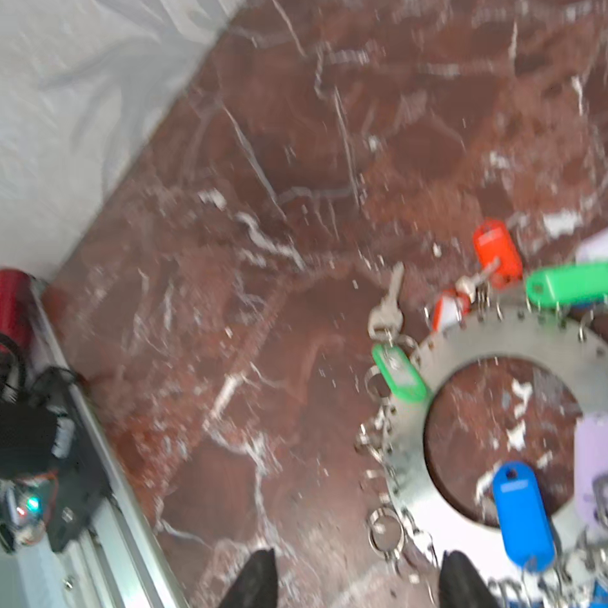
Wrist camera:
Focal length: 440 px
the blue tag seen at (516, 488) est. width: 0.02 m.
